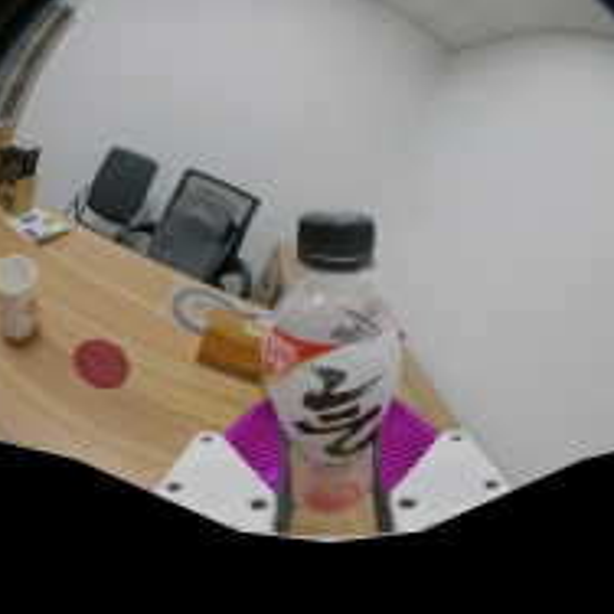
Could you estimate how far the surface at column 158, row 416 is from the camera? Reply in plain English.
Approximately 31.0 cm.
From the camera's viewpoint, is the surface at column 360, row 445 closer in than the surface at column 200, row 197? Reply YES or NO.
YES
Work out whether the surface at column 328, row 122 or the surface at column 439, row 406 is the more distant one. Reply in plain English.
The surface at column 328, row 122 is more distant.
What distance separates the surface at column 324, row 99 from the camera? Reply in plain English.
Maybe 137.4 cm.
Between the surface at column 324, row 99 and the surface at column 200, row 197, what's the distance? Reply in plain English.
Around 98.1 cm, point to point.
